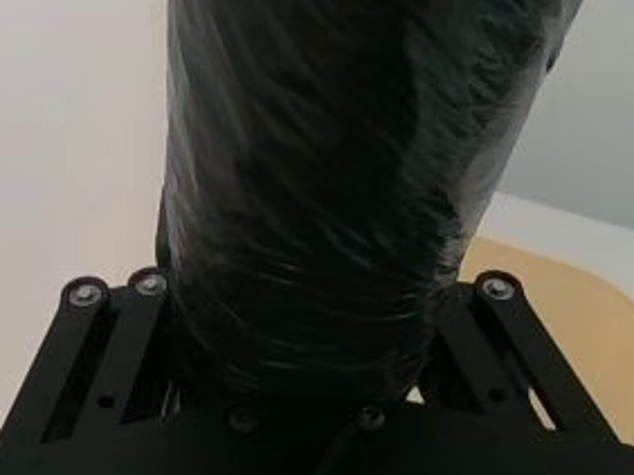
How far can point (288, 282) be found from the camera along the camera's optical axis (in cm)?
11.7

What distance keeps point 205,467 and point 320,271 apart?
0.028m

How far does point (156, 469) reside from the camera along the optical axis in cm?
11.3

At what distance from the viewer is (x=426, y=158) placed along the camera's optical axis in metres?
0.102

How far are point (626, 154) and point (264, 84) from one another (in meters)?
0.833

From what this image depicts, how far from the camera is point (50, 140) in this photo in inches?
12.77

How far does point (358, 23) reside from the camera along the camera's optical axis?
0.286 feet

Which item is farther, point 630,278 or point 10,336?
point 630,278

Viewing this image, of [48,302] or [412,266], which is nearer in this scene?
[412,266]

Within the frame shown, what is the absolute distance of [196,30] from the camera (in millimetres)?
99

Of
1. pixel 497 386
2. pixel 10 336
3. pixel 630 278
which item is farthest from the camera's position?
pixel 630 278

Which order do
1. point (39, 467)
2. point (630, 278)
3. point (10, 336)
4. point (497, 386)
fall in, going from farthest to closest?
point (630, 278) > point (10, 336) > point (497, 386) > point (39, 467)

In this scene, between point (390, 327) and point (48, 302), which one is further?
point (48, 302)

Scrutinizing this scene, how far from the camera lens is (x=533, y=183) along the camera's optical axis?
0.914m

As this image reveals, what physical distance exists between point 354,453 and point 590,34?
80.1 cm

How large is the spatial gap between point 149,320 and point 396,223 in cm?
5.4

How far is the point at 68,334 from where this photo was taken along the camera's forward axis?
0.143 m

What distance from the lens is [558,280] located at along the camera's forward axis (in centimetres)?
56.4

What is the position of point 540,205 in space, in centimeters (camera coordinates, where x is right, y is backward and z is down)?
(21.3, -86.6, -3.2)

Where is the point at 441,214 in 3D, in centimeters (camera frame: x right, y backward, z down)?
(1.5, -11.1, -0.3)

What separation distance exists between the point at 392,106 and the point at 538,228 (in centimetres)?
75.2

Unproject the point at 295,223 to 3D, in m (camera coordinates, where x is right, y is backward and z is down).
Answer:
(-0.003, -0.110, -0.002)
